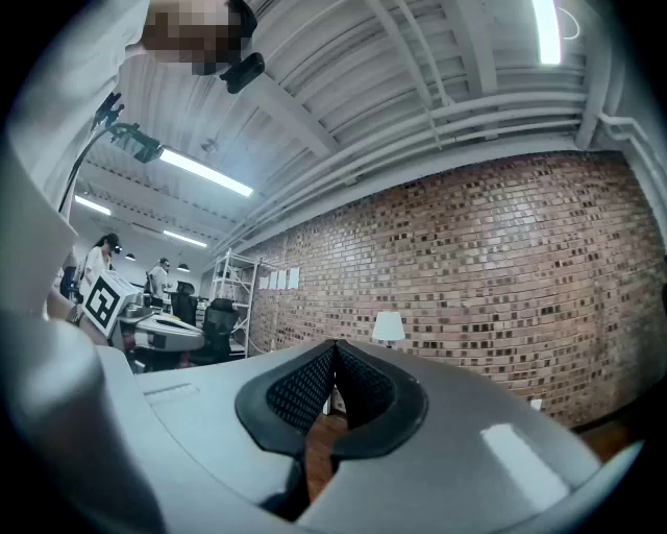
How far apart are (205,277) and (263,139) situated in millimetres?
5295

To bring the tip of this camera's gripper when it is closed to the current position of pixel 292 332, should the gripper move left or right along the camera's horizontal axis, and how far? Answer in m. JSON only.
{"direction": "left", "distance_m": 0.551}

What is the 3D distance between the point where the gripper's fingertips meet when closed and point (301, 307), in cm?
190.2

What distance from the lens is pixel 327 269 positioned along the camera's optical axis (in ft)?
5.87

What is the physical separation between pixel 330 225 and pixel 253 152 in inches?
58.58

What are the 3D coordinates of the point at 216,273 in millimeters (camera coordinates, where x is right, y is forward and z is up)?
(-2571, 2893, -238)

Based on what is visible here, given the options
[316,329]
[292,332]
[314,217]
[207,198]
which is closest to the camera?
[316,329]

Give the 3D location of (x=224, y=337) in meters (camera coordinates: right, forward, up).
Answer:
(-1.267, 1.469, -0.854)

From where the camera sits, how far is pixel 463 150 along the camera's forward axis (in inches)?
43.37

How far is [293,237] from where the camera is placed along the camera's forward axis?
241.7 cm

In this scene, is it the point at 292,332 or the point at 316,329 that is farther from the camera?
the point at 292,332

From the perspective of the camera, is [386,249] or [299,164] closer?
[386,249]

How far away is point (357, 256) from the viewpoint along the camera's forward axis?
5.191 ft

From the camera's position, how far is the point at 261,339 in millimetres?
2298

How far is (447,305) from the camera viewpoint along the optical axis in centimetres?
97.5

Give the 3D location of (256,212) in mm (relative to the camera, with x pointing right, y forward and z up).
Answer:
(-1344, 2445, 866)

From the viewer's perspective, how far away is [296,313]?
6.321 feet

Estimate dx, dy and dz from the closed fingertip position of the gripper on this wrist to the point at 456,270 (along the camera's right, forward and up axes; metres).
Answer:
(0.912, 0.885, -0.006)

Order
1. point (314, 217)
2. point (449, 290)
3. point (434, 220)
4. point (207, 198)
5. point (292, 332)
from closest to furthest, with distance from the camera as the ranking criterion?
point (449, 290)
point (434, 220)
point (292, 332)
point (314, 217)
point (207, 198)

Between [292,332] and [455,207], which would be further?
[292,332]

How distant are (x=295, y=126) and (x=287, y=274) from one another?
185.4 centimetres

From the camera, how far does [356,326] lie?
1376 millimetres

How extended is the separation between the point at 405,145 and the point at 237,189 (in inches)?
74.98

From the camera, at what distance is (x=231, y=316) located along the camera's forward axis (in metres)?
1.82

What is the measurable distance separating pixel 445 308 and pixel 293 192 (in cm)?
246.7

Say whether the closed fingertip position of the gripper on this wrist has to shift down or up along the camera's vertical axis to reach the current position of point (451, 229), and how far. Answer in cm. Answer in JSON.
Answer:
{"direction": "up", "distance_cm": 31.8}

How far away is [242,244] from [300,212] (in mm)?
2530
